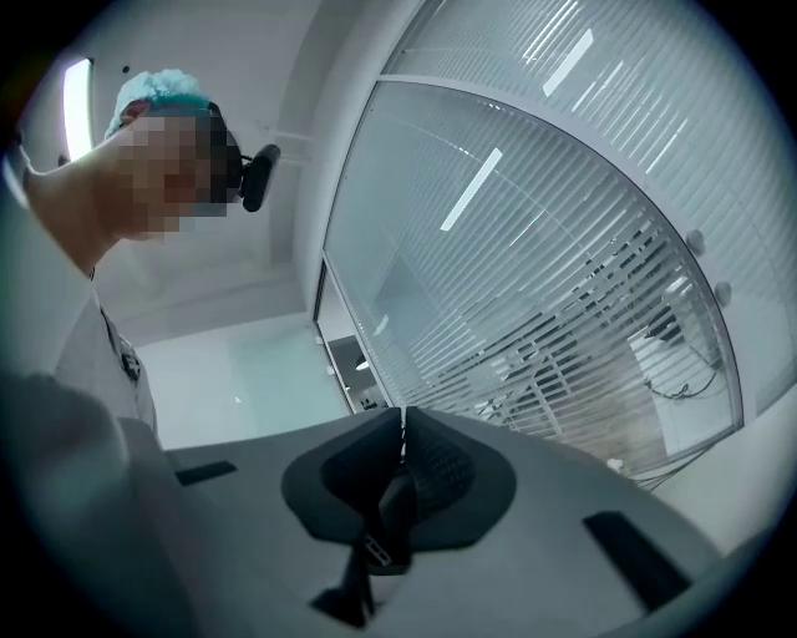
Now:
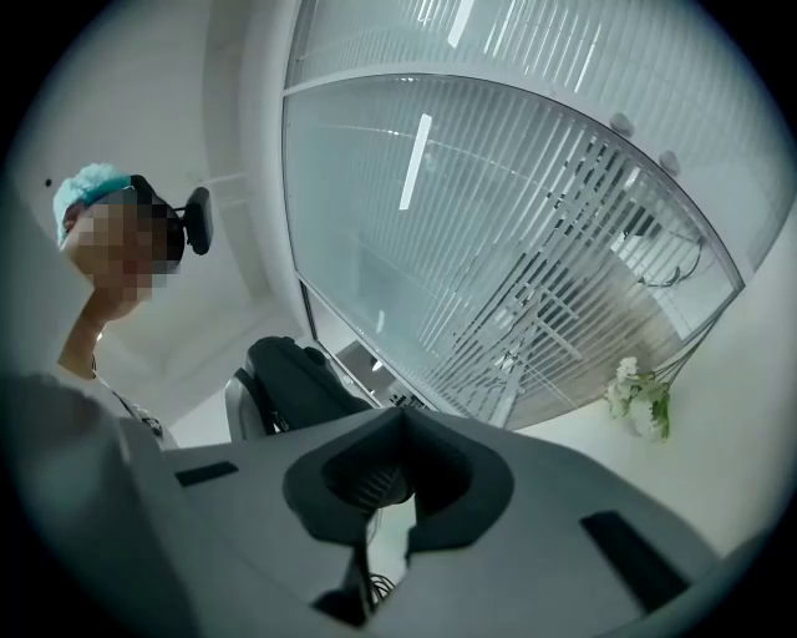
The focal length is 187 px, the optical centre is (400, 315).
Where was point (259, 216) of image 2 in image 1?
[309, 183]
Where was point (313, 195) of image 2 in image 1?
[370, 185]
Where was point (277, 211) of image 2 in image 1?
[328, 186]
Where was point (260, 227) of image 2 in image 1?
[305, 194]
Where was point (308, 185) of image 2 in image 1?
[369, 173]
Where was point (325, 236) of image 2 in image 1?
[366, 229]
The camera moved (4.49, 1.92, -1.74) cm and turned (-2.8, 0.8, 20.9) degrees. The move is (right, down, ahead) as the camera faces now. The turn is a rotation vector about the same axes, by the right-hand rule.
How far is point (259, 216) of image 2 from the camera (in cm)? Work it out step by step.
In image 1: (309, 183)
Lens distortion: too large to triangulate
Depth ≈ 122.8 cm
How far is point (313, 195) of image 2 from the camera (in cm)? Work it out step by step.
In image 1: (370, 185)
Lens distortion: too large to triangulate
Depth ≈ 68.9 cm
